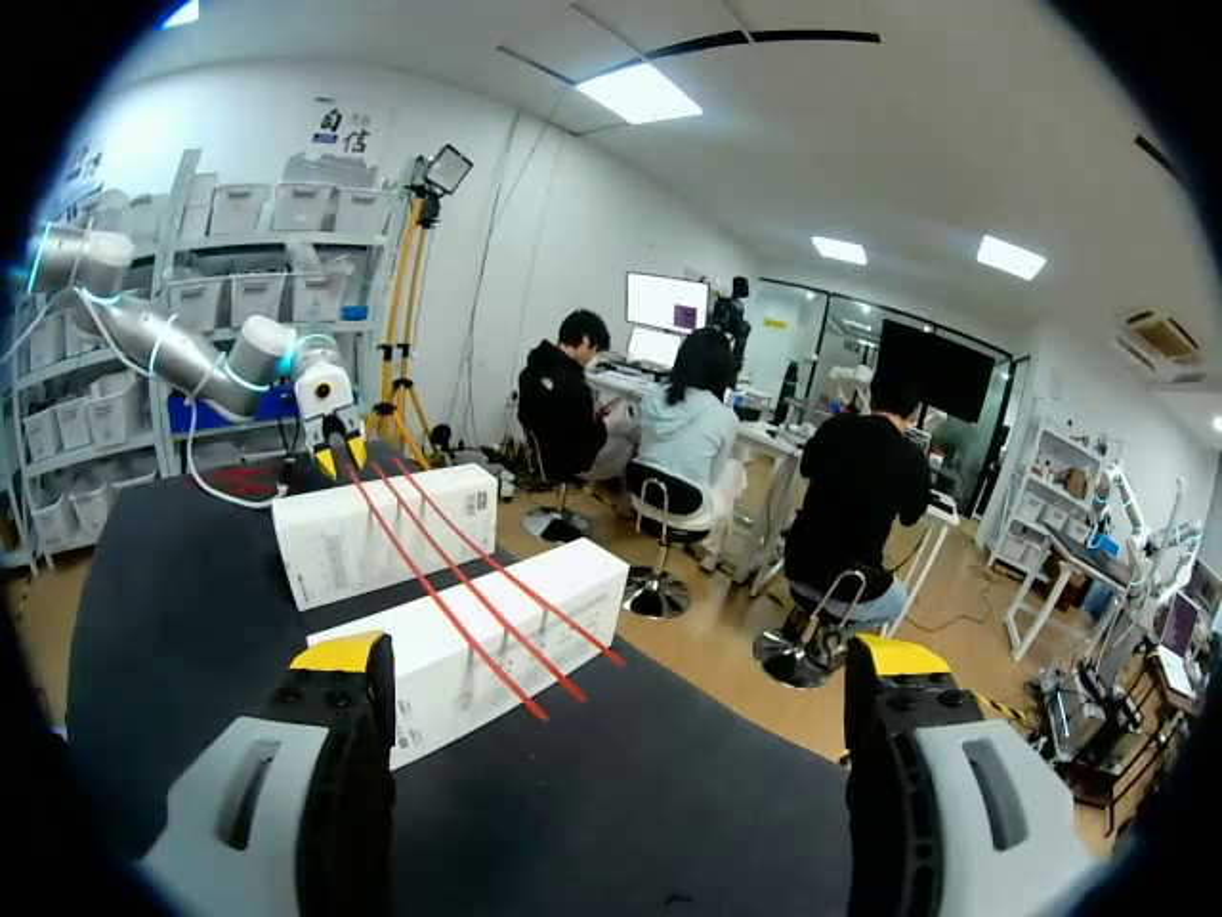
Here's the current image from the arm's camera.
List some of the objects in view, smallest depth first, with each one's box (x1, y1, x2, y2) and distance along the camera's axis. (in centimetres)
white cardboard box: [307, 539, 628, 770]; 22.9 cm
white cardboard box: [273, 464, 496, 611]; 33.5 cm
white storage bin: [334, 187, 393, 235]; 127.2 cm
yellow tripod: [367, 197, 439, 470]; 169.3 cm
computer monitor: [626, 271, 708, 334]; 238.7 cm
computer monitor: [626, 327, 684, 369]; 258.2 cm

